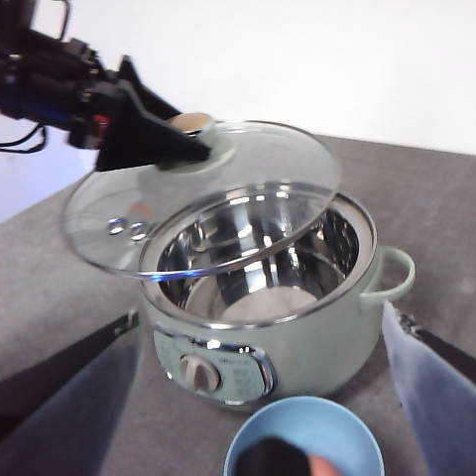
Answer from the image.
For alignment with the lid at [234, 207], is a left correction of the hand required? yes
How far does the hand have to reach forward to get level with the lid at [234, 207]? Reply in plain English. The fingertips would come level with the lid at [234, 207] after a forward move of 338 mm.
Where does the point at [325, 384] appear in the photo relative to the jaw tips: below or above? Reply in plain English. The point at [325, 384] appears below the jaw tips in the photo.
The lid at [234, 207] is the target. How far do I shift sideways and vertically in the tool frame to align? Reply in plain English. To line the gripper up with the lid at [234, 207] in its own frame, it should move 32 mm to the left and 71 mm down.
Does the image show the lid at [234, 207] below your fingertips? No.
